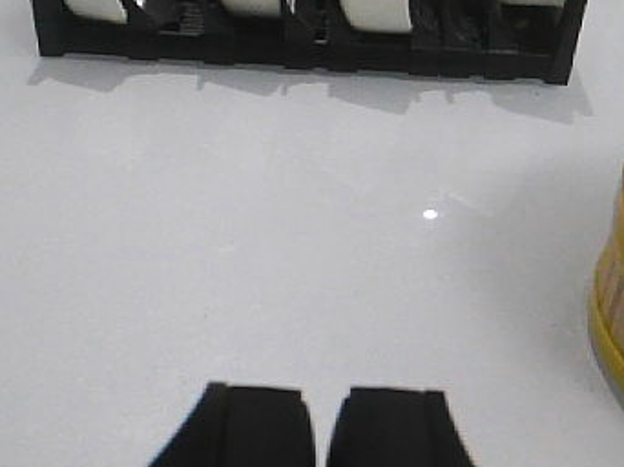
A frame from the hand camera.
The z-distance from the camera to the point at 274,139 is 24 inches.
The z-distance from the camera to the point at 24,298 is 18 inches.
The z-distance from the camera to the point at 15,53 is 27 inches.
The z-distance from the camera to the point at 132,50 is 27 inches.
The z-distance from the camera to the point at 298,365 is 17 inches.
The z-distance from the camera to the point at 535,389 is 17 inches.
